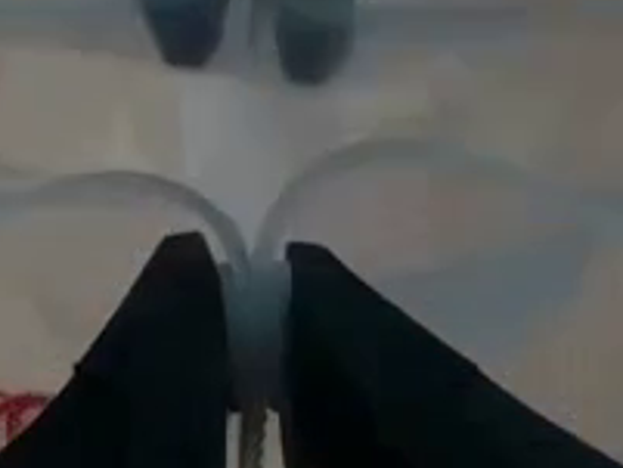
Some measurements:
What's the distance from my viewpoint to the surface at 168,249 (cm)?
10.0 cm
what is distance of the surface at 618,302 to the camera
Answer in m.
0.352 m
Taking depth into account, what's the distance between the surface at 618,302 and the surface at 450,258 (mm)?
54 mm
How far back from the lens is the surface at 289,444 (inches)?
3.6 in
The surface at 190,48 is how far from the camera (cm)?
11.3 cm
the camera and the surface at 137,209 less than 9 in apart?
nope
